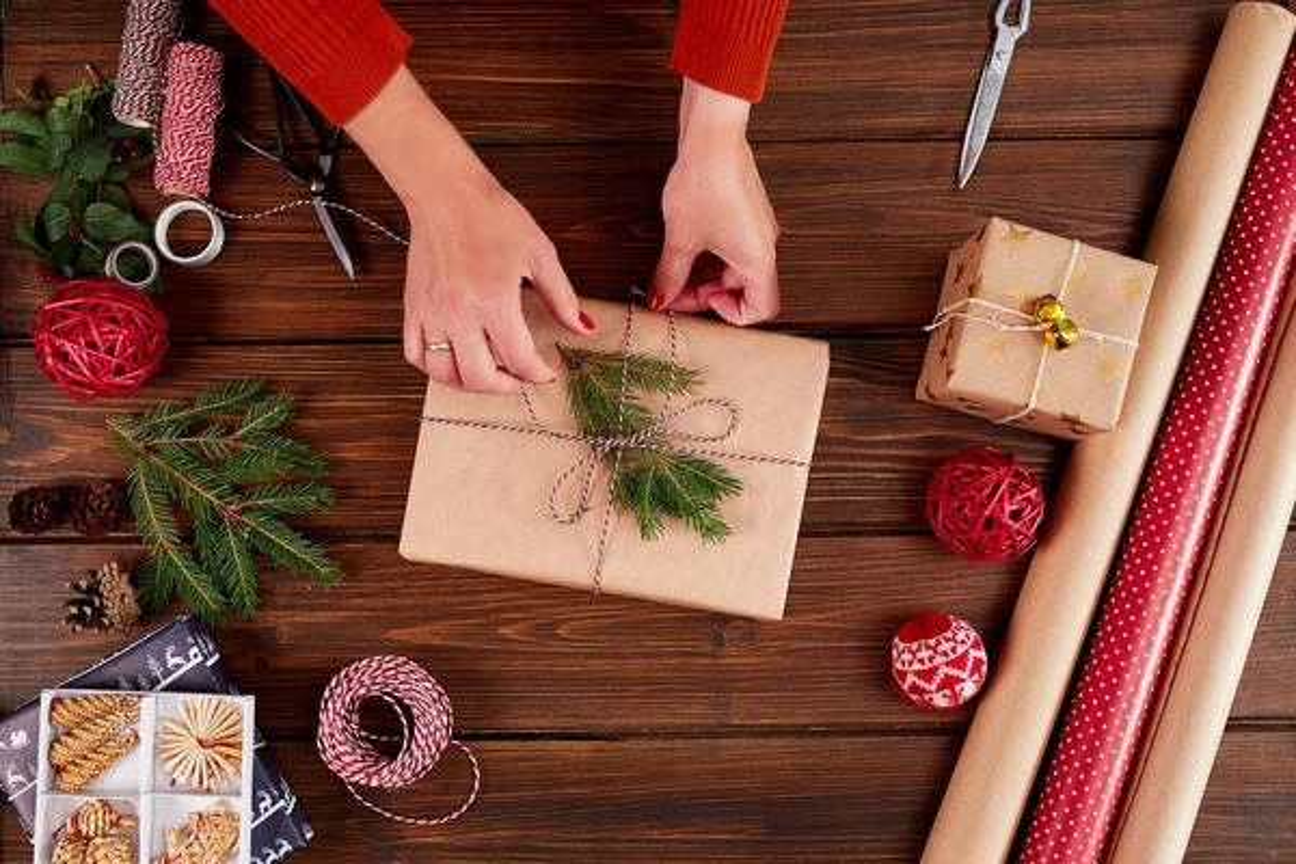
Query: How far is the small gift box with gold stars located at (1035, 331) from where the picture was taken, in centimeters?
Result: 99.0
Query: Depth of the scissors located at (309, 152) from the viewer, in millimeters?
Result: 1107
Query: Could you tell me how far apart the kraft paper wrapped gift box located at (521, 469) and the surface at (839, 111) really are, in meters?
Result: 0.325
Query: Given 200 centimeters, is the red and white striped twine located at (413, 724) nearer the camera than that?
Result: yes
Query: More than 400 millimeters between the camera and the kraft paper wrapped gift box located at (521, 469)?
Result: yes
